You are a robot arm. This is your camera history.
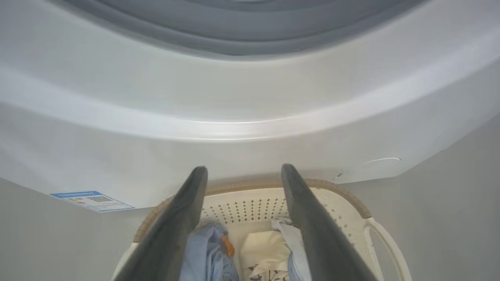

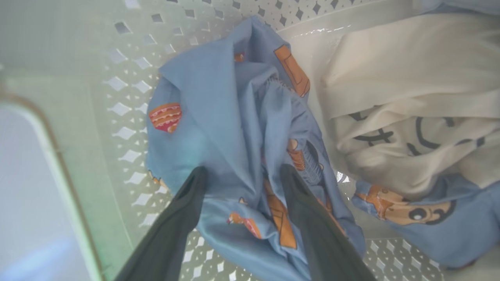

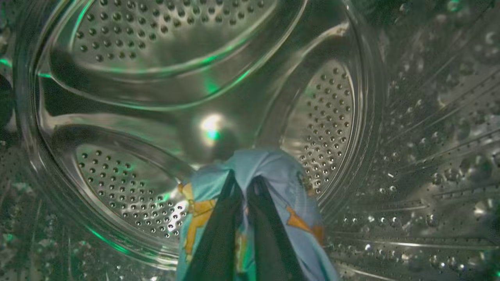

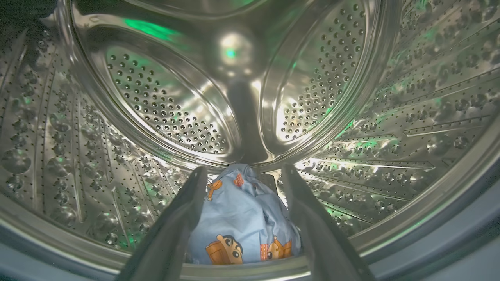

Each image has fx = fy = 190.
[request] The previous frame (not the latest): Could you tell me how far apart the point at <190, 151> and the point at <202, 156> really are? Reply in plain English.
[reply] approx 16 mm
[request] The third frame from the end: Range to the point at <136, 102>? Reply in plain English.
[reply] 129 mm or so.
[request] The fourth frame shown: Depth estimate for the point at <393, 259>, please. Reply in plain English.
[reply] Around 128 mm.
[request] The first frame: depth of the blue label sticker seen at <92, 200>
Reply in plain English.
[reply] About 274 mm.
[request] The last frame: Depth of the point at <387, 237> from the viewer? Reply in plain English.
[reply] About 136 mm from the camera.
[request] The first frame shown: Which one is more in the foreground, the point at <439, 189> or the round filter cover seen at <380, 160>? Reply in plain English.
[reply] The round filter cover seen at <380, 160>.
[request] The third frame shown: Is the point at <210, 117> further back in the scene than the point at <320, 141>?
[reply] Nope.
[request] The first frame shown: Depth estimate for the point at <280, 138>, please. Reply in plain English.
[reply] I'd estimate 202 mm.
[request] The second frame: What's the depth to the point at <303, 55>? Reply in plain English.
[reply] Somewhere near 150 mm.
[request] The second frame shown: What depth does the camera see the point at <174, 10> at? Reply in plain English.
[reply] That's 111 mm.
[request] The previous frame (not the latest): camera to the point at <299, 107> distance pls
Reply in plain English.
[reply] The point at <299, 107> sits about 269 mm away.
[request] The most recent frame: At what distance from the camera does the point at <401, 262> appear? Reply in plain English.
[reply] Roughly 123 mm.
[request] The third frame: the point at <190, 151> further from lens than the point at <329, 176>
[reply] Nope.
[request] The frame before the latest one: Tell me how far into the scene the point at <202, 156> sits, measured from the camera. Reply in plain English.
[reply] Somewhere near 260 mm.
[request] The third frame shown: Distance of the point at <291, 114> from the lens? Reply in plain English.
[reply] Around 268 mm.
